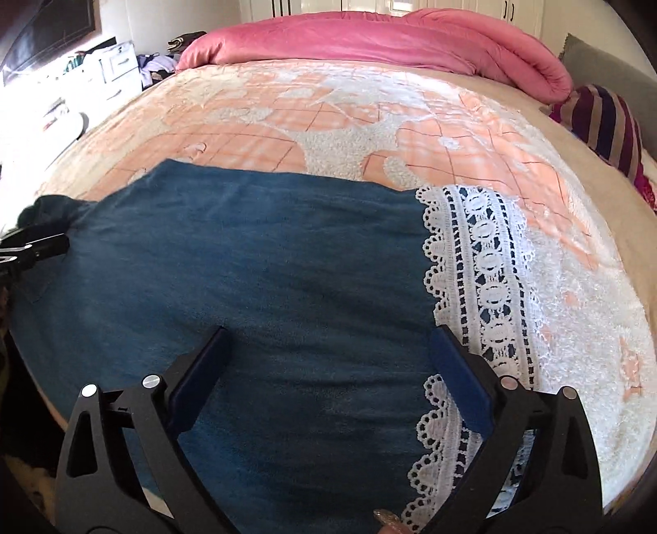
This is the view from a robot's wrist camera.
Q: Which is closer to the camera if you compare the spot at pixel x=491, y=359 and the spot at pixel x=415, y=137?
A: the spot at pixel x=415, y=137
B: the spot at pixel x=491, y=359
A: B
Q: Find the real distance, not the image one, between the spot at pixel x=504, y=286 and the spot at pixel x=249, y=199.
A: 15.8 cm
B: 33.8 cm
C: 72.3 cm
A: A
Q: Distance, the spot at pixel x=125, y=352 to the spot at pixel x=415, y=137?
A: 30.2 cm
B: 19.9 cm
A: A
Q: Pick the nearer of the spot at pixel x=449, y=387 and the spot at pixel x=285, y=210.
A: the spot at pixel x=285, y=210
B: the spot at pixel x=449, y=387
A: B
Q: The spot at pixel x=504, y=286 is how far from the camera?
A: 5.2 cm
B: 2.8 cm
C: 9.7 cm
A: C
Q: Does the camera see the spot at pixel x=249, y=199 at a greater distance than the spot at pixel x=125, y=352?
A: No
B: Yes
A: B
